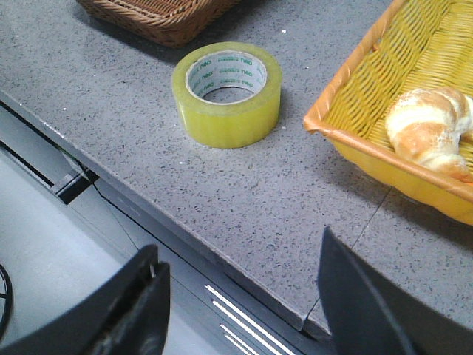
Q: For the longest reach from an image edge to the yellow basket at x=417, y=46, should the arm enter from the right or left edge?
A: Left
Q: Which side edge, right or left, would the yellow basket at x=417, y=46 leave the frame through if it took the shortest horizontal path out?
A: Right
